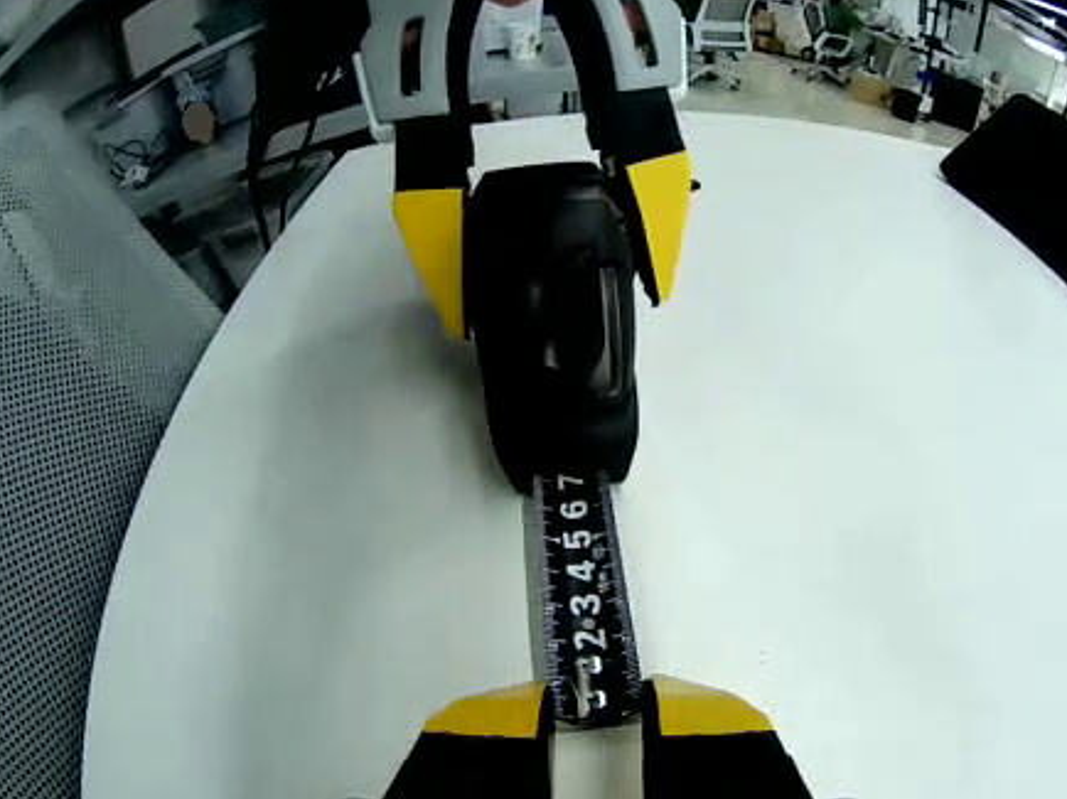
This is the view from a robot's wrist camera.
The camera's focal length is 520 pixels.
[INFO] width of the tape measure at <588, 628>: 22 millimetres
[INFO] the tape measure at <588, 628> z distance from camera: 127 millimetres
